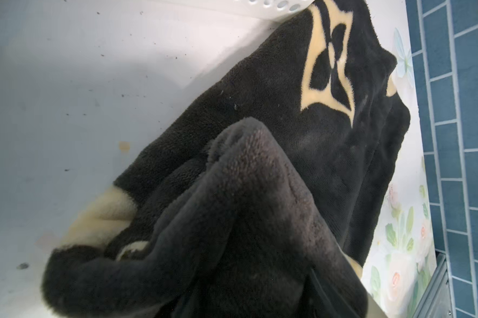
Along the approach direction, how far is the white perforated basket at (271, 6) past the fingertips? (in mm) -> 116 mm
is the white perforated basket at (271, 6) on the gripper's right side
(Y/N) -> Y
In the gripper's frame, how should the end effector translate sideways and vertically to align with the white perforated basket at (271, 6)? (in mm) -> 12 mm to the right and 125 mm up
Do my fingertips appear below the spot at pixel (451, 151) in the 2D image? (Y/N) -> Y
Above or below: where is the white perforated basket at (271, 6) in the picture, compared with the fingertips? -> above
